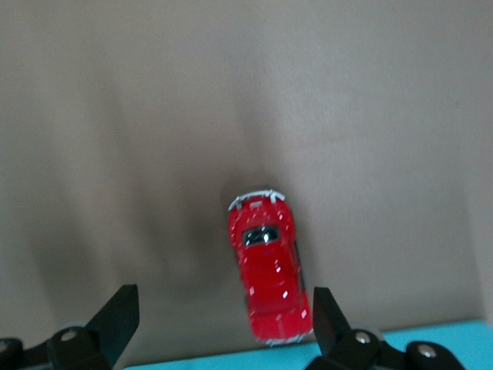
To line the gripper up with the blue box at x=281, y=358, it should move 0.037 m to the right and 0.080 m down.
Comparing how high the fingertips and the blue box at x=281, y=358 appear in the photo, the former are higher.
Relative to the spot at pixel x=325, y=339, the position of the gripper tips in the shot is higher.
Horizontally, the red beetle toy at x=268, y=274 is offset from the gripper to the right.
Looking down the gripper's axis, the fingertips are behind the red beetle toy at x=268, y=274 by 0.029 m.
